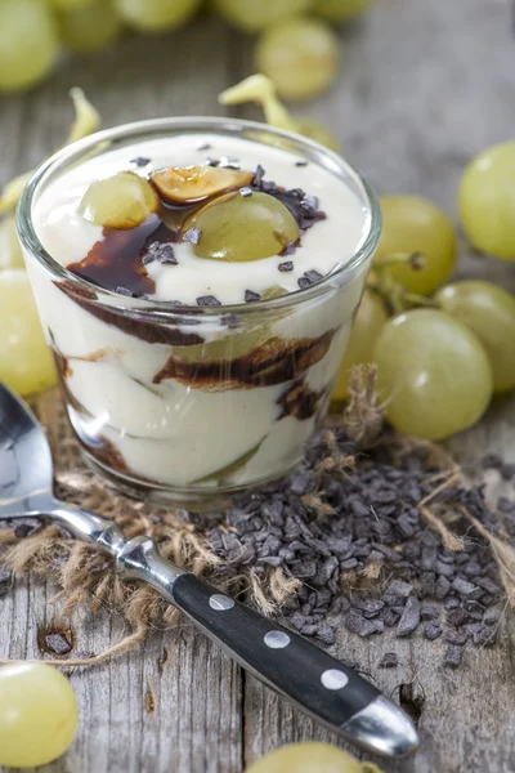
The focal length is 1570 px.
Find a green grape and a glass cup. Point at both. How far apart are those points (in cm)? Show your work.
Green grape: pixel (431, 374), depth ≈ 32.6 cm
Glass cup: pixel (196, 357), depth ≈ 28.3 cm
Offset in the image plane ≈ 4.7 cm
Depth offset = 32.6 - 28.3 = 4.3 cm
Straight-line distance = √(offset in the image plane² + depth offset²) = √(4.7² + 4.3²) = 6.4 cm
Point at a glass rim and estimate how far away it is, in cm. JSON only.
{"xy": [193, 126], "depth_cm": 33.3}
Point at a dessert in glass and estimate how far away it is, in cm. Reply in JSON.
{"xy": [196, 295], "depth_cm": 28.2}
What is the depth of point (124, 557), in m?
0.291
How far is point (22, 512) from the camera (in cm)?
30.9
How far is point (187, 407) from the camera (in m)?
0.293
